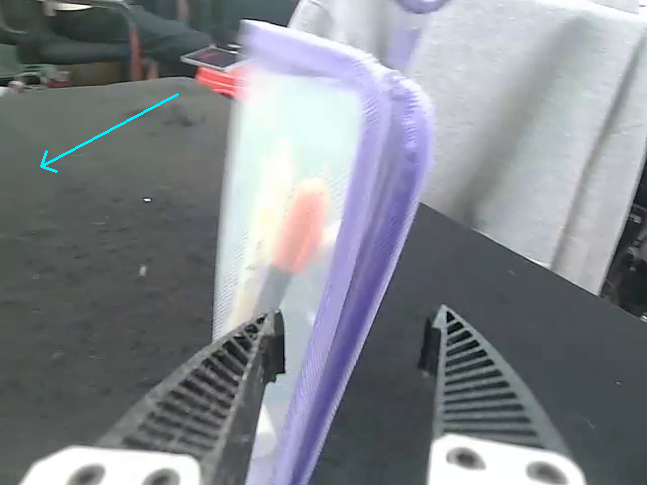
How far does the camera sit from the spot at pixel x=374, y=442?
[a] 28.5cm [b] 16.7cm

[a] 28.5cm

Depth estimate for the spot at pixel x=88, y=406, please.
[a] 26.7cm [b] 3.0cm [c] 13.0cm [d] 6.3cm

[a] 26.7cm

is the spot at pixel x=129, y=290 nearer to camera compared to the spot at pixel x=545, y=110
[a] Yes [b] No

[a] Yes

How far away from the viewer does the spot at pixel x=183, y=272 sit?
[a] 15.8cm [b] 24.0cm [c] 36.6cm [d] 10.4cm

[c] 36.6cm

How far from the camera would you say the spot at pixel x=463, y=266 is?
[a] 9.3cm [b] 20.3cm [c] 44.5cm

[c] 44.5cm

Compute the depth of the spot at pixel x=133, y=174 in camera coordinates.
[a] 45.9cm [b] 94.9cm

[a] 45.9cm

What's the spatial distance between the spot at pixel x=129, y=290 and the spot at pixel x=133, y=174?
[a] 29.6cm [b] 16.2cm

[b] 16.2cm

